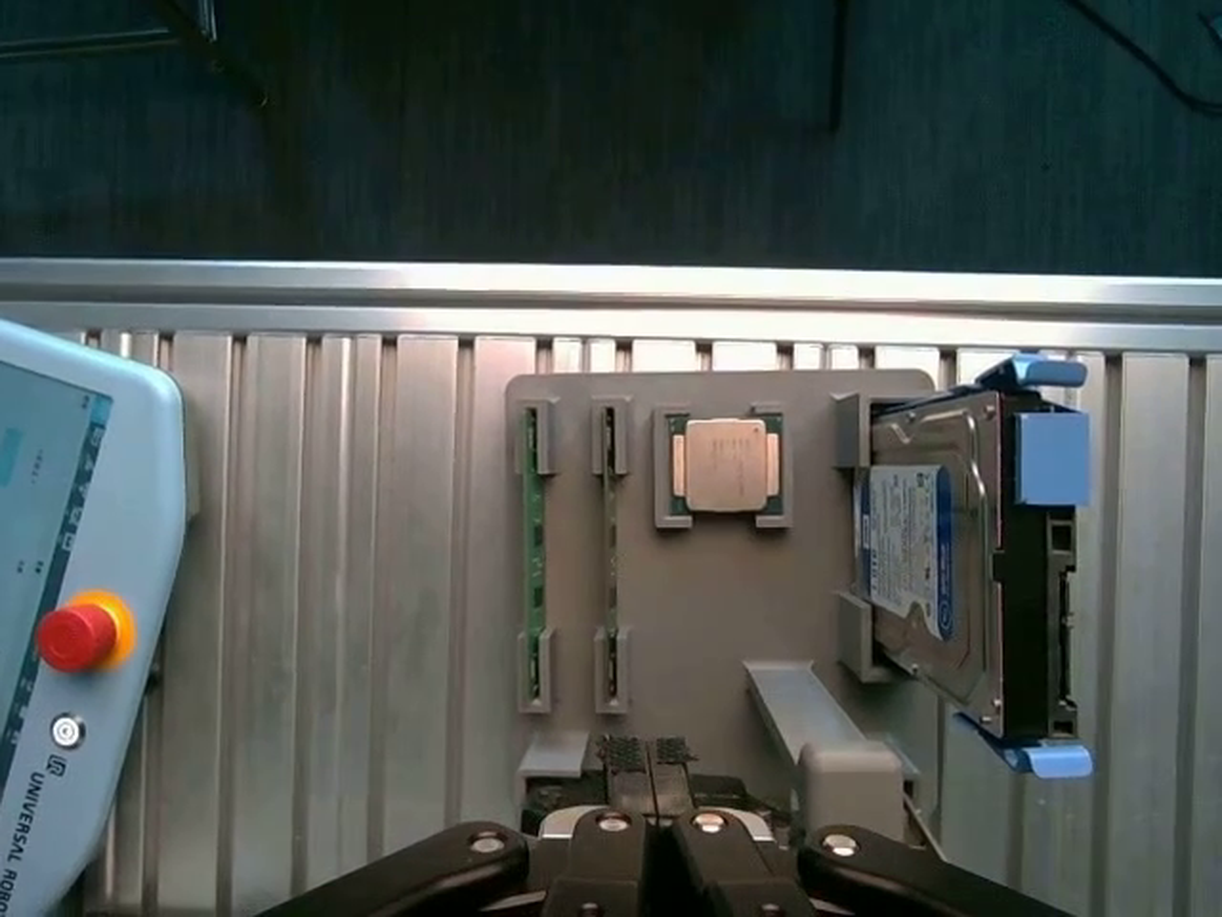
To bring the red stop button over to the square silver processor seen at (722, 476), does the robot need to move it down or up in the image? Answer: Up.
Relative position in the image: is the square silver processor right or left of the hard drive? Answer: Left.
quick one: does the hard drive move right or left to get to the red stop button? Answer: Left.
When the hard drive is moved over to the square silver processor, does it end up farther from the camera or closer to it? Answer: Farther.
